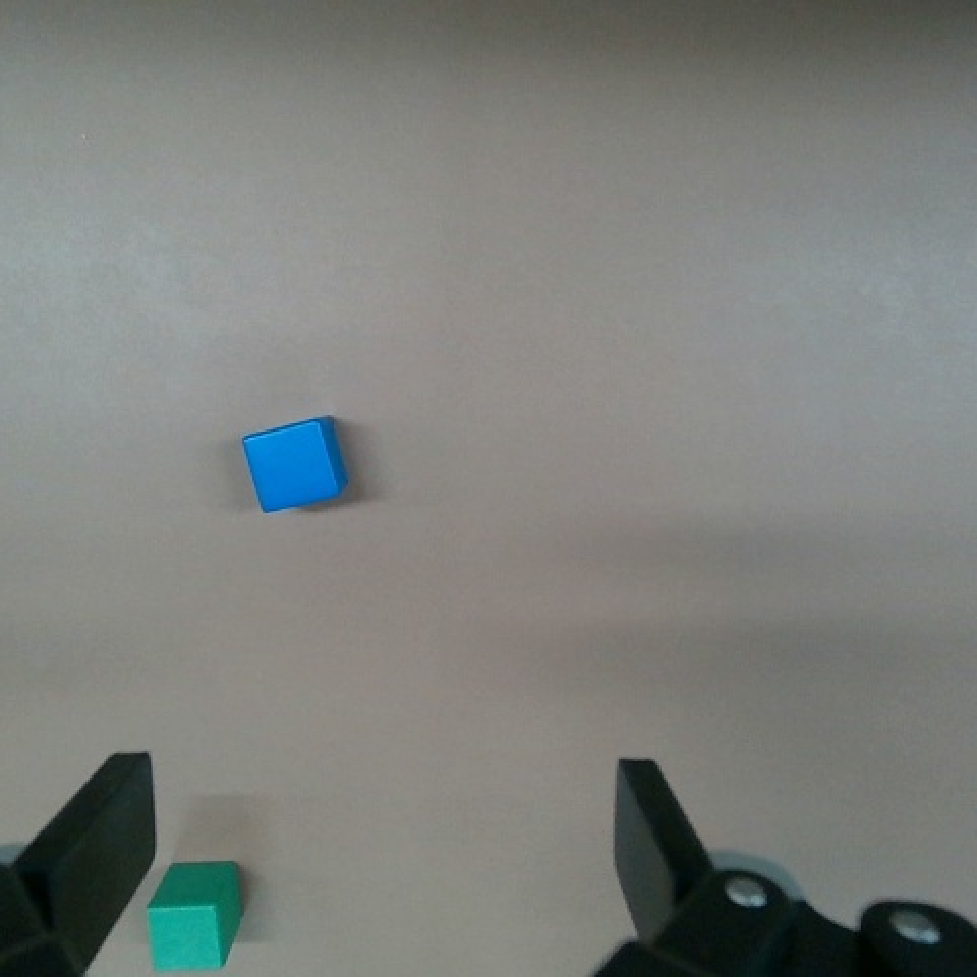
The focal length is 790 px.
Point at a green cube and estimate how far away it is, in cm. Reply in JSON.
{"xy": [192, 912], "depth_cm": 52.9}
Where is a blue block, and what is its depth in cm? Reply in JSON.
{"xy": [294, 465], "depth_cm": 48.4}
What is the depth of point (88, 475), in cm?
53.2
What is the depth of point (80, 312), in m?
0.516
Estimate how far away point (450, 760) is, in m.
0.563
